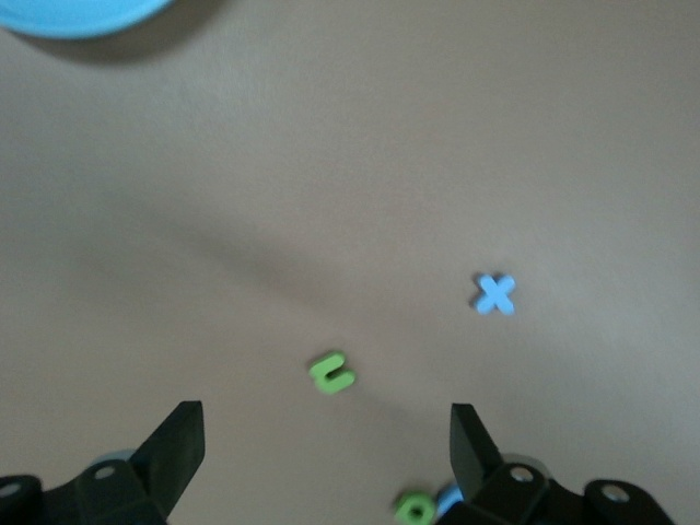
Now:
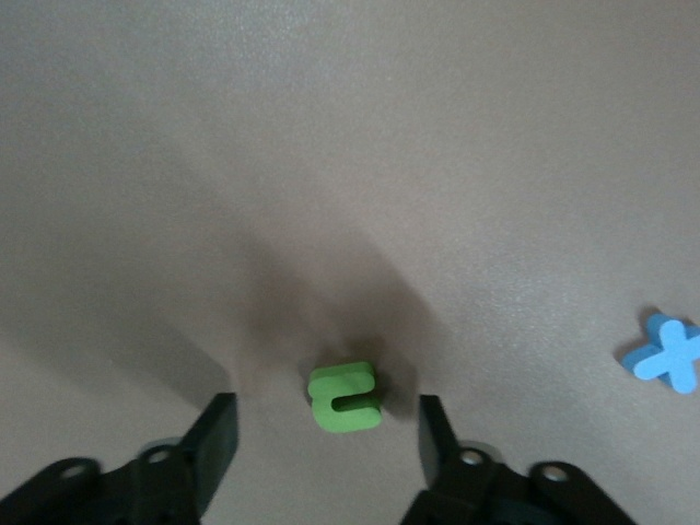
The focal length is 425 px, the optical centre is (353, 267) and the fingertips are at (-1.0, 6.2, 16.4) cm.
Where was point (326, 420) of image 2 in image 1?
[325, 386]
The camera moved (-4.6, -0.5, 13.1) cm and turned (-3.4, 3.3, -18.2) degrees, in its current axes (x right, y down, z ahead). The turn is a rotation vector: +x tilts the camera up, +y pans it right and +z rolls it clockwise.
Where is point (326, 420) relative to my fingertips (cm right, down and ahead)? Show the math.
Same point in image 1: (325, 386)
Lens distortion: small
With the camera's turn undone = (325, 386) rotated by (3.4, -3.3, 18.2) degrees = (270, 342)
Disparity in y = 342 − 420 = -78 px
Pixels from centre = 342 − 267 = 75 px
Depth = (focal length × move down − pixels from centre × move ahead) / disparity = (425 × (-0.5) − 75 × 13.1) / (-78) = (-212.5 − 982.5) / (-78) = -1195 / (-78) = 15.3 cm
Right of the camera = (x − centre x) × depth / focal length = (326 − 353) × 15.3 / 425 = -1.0 cm
Down from the camera = (y − centre y) × depth / focal length = (420 − 267) × 15.3 / 425 = 5.5 cm
From the fingertips = (right, down, depth) − fingertips = (-1.0, 5.5, 15.3) − (-1.0, 6.2, 16.4) = (0.0, -0.7, -1.1) cm
Between the fingers? yes
